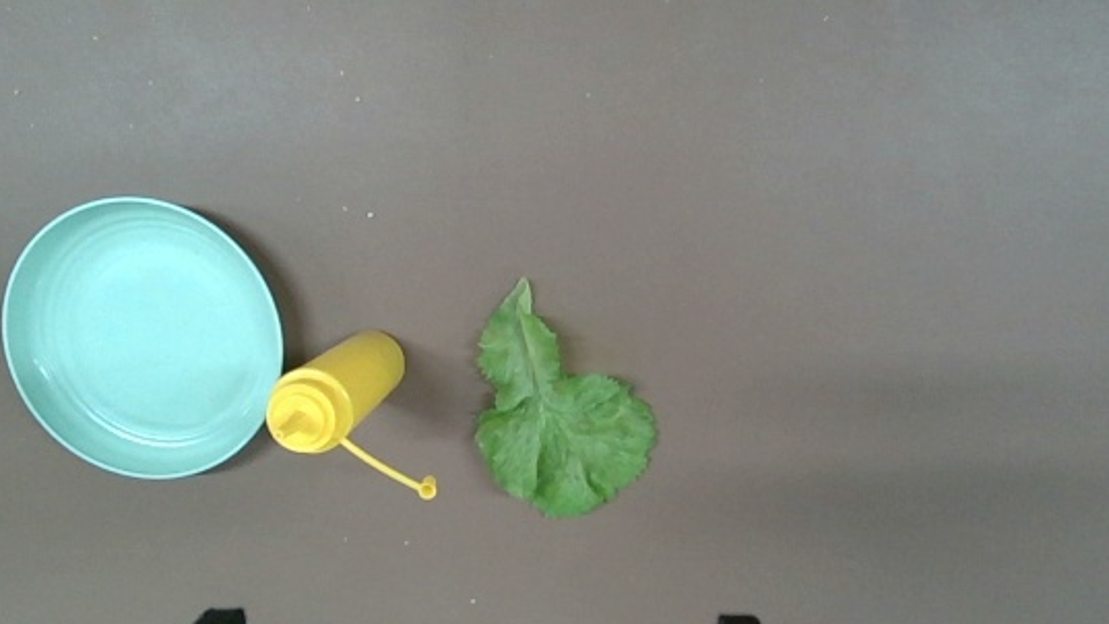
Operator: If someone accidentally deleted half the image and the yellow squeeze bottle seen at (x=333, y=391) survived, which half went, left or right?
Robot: right
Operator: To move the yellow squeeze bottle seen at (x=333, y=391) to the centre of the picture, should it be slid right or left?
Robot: right
